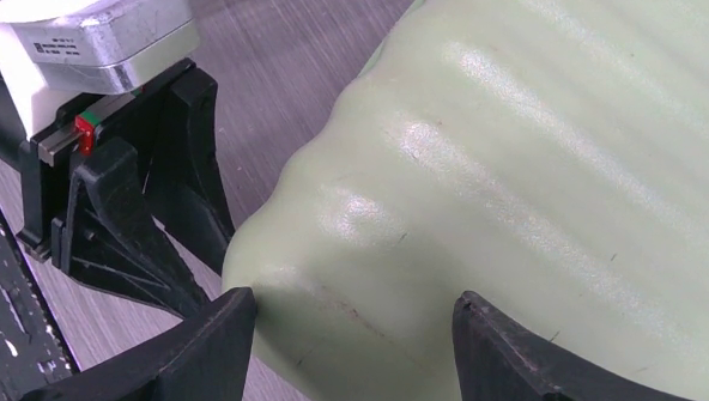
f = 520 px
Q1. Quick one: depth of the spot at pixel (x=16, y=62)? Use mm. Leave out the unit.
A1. 173

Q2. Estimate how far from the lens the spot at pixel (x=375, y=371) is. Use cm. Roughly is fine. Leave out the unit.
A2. 15

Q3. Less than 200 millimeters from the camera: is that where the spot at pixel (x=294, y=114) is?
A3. no

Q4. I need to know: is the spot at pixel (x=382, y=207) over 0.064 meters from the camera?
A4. yes

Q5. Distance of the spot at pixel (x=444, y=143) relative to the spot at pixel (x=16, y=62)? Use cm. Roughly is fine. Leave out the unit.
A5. 14

